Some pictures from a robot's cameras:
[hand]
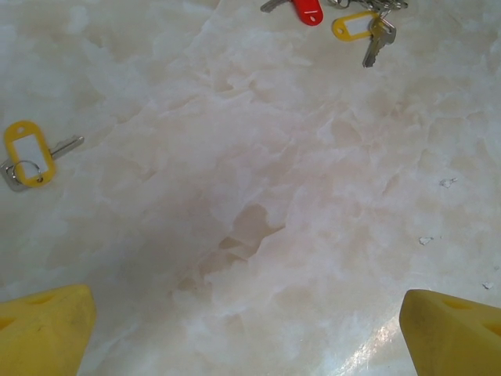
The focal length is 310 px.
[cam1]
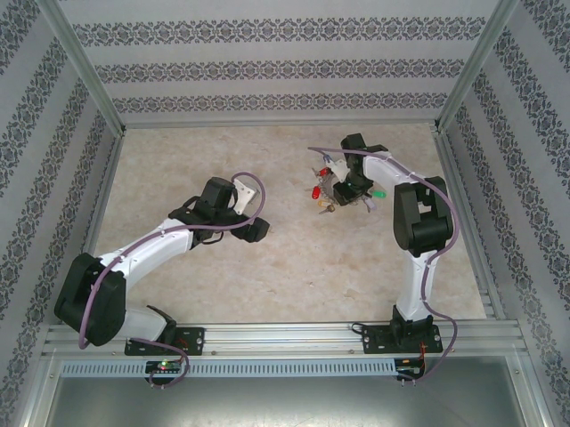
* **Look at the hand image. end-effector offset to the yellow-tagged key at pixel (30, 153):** Left: 0.14 m, up: 0.01 m and forward: 0.12 m.
